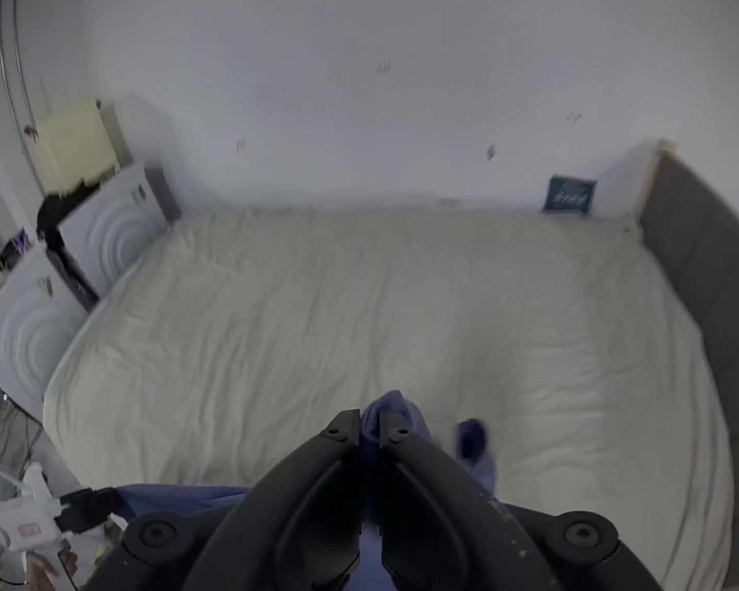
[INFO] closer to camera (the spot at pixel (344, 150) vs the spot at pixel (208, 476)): spot at pixel (208, 476)
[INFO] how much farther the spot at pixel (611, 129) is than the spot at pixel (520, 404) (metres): 0.18
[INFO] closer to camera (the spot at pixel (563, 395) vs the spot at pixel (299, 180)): spot at pixel (563, 395)
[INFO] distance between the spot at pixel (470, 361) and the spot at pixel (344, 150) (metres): 0.85
